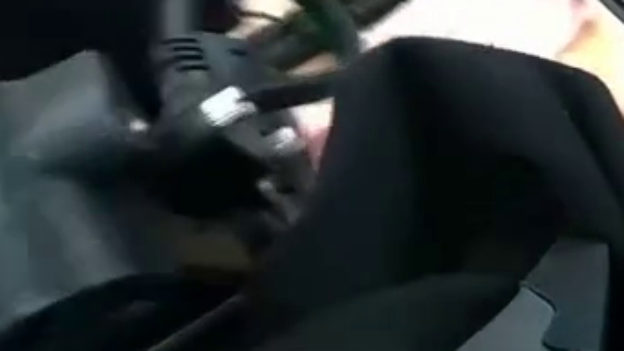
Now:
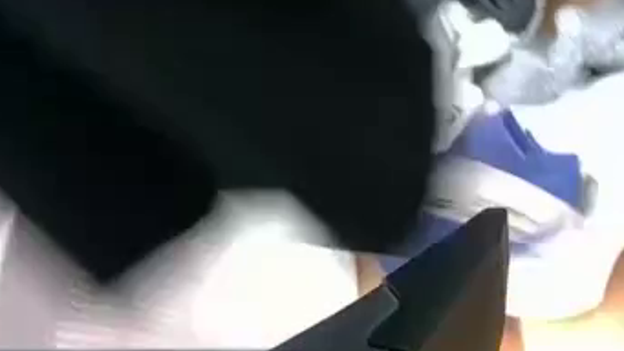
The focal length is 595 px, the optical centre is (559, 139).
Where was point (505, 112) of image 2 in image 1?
out of view
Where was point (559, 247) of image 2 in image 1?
out of view
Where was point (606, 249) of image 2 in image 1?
out of view
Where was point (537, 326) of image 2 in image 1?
out of view
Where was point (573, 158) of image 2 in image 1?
out of view
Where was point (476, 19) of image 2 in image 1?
out of view
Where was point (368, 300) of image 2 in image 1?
on the gripper
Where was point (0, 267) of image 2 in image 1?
out of view
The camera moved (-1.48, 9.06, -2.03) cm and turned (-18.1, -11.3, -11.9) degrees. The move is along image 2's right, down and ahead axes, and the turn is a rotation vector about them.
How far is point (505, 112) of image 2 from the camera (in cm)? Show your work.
Match in image 1: out of view, so can't triangulate
Depth by eye ≈ 34.6 cm
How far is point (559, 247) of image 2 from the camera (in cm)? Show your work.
Match in image 1: out of view, so can't triangulate
Depth by eye ≈ 32.5 cm
